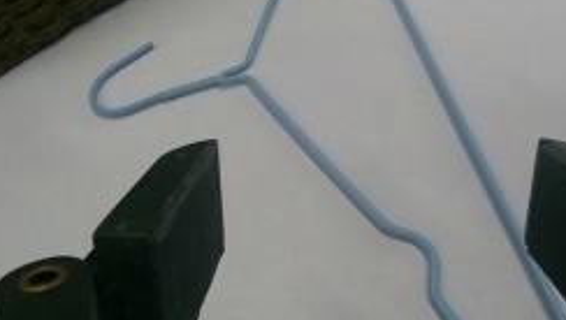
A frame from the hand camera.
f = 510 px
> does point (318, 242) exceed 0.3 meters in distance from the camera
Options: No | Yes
No
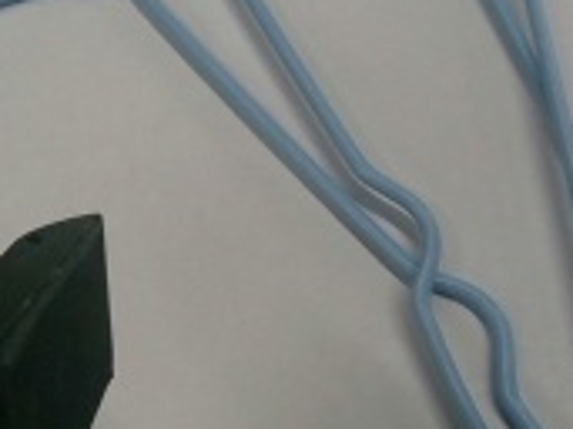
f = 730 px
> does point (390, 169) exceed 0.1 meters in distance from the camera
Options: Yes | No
Yes
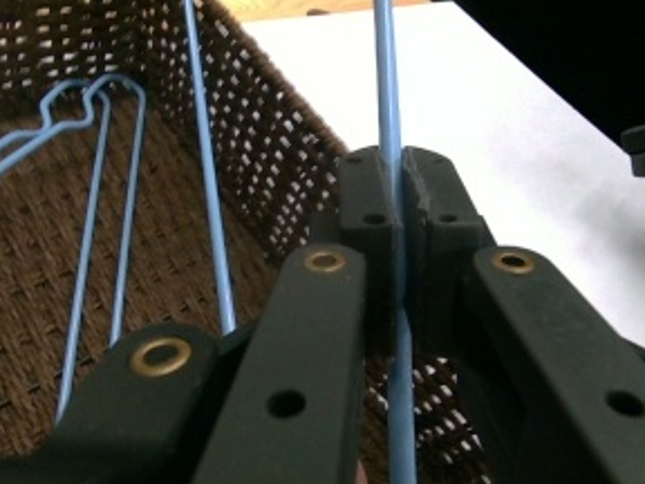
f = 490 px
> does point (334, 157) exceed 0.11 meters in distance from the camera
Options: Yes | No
Yes
